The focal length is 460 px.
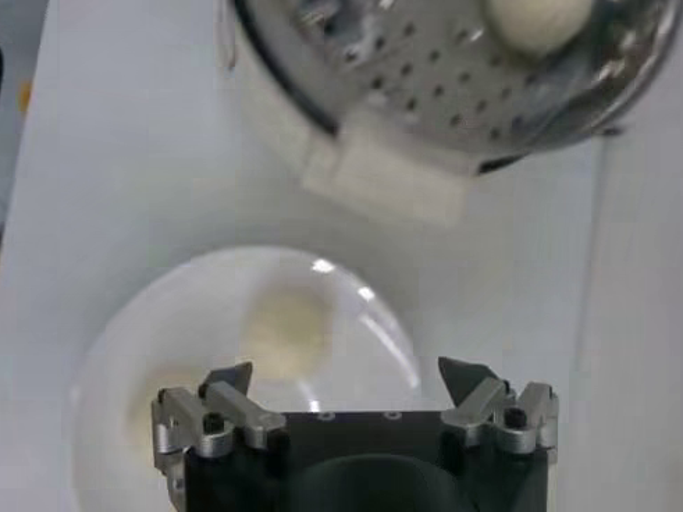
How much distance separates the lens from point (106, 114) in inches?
15.34

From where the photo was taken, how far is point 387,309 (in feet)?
1.446

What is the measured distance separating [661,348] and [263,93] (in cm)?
44.4

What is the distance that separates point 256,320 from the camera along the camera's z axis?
0.418 m

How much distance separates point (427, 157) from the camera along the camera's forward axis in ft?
0.843

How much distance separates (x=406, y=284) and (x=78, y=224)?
31.0cm

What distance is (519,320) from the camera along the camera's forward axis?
20.19 inches

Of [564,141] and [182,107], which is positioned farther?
[182,107]

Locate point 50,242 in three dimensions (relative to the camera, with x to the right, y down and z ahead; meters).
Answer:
(-0.244, -0.011, 0.375)

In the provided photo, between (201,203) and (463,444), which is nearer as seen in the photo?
(463,444)

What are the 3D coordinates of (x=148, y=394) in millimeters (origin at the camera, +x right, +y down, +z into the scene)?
(-167, 119, 386)

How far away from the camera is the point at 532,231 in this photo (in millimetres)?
520

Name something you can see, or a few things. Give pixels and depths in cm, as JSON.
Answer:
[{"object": "plate", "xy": [128, 376], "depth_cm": 38.0}, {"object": "steamer", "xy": [437, 96], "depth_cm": 32.3}]

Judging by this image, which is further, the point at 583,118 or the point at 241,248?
the point at 241,248

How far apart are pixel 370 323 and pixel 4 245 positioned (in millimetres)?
322

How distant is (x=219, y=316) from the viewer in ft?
1.334

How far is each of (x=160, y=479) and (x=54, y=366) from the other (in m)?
0.133

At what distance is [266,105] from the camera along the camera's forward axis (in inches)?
12.94
